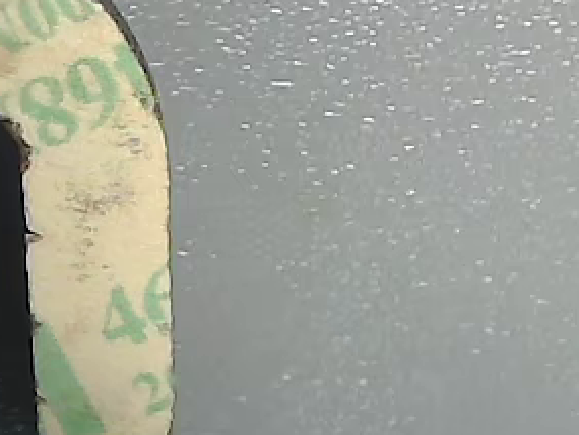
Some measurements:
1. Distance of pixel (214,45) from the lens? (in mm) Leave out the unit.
129
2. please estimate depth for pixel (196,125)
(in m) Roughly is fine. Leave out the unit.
0.13
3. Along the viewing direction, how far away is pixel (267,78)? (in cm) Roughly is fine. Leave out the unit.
13
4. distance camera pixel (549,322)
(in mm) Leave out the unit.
147
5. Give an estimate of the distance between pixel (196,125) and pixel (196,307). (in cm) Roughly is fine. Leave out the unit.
2
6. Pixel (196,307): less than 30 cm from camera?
yes
